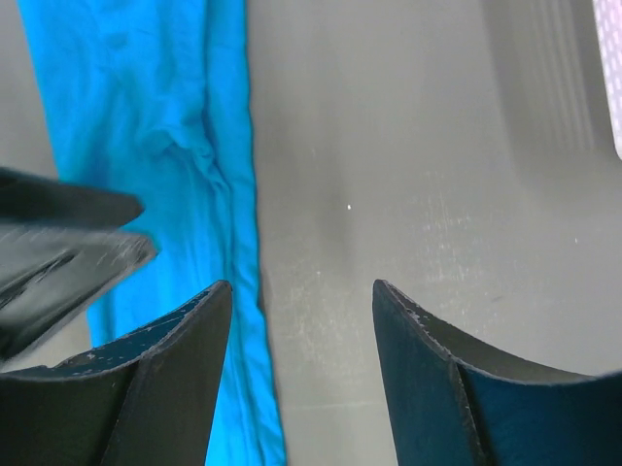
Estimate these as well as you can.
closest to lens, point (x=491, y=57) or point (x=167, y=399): point (x=167, y=399)
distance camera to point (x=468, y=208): 25.7 centimeters
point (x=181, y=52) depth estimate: 25.4 centimeters
